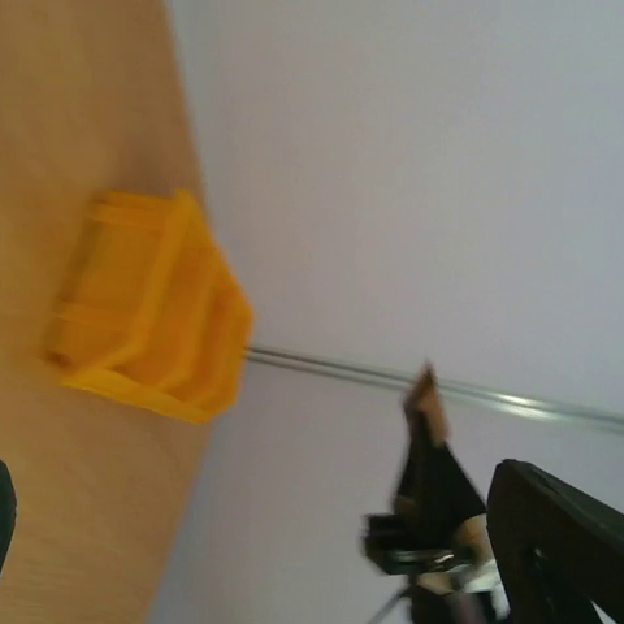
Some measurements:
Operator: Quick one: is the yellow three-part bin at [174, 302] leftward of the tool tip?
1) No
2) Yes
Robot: 2
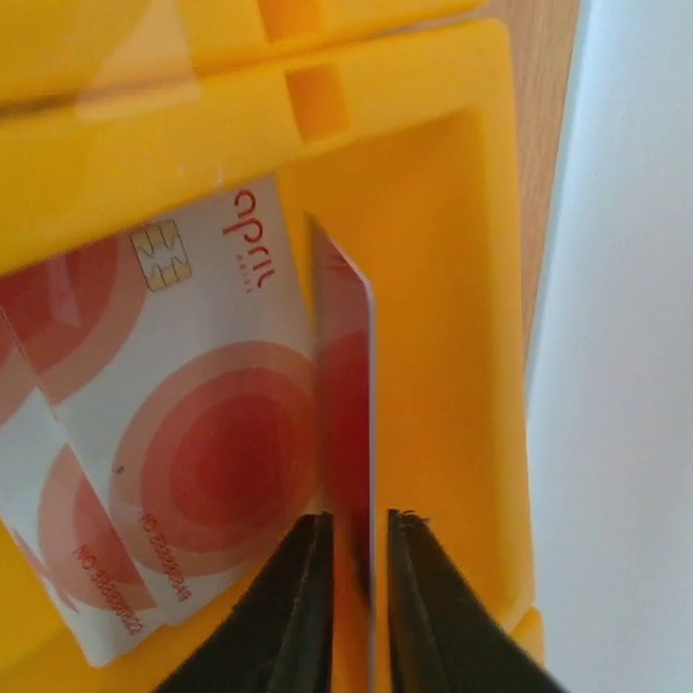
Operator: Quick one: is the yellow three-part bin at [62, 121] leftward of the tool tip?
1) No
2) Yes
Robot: 2
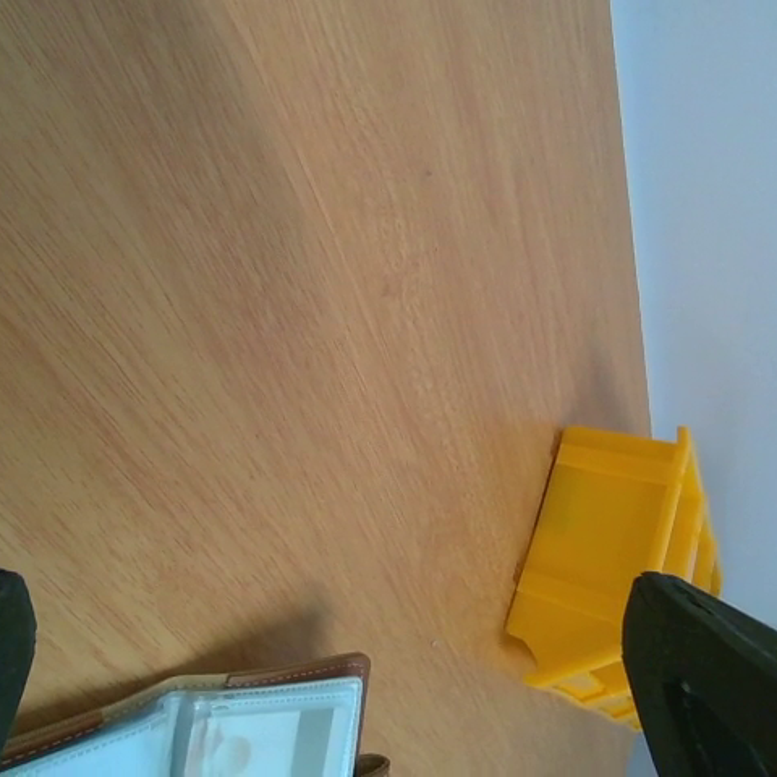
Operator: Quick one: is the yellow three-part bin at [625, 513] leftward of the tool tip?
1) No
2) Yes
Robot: 1
